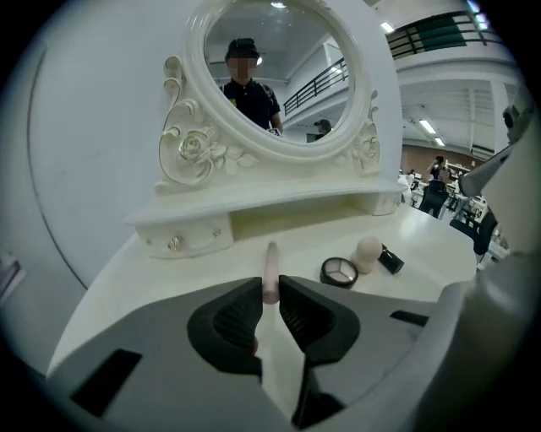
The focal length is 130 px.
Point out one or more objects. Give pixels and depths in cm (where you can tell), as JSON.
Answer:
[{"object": "pink stick", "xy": [271, 258]}, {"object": "compact", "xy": [340, 271], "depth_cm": 14.9}]

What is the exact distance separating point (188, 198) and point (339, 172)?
406 mm

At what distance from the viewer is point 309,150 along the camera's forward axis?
0.29 m

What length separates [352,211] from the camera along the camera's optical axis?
35.0 cm

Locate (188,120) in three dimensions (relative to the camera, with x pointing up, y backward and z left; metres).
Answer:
(0.198, -0.205, 0.169)

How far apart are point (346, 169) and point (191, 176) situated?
16.99 inches

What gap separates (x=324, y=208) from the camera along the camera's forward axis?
370 millimetres

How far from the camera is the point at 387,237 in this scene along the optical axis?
0.22 meters

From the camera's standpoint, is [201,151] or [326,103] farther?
[326,103]

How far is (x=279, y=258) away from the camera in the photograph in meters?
0.20

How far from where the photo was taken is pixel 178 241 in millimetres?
179

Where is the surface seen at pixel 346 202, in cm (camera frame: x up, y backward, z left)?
(4.2, -39.2, -25.9)

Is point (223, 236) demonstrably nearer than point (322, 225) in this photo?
Yes

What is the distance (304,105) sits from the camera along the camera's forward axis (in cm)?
332.0

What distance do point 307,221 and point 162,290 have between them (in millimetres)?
316

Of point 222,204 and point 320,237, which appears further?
point 320,237

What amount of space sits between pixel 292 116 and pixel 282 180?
4.83 meters

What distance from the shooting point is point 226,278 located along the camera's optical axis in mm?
166
